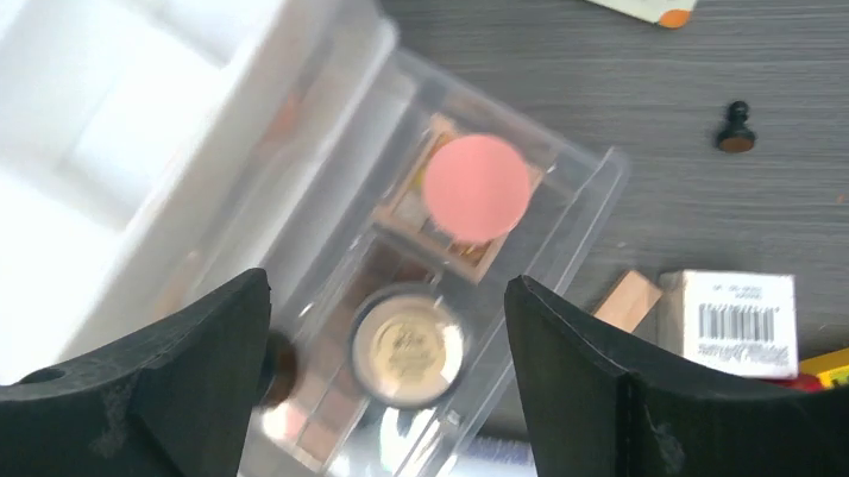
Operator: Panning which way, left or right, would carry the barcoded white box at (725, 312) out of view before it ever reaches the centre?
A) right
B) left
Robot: B
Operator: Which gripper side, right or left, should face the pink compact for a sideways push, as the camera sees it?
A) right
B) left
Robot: A
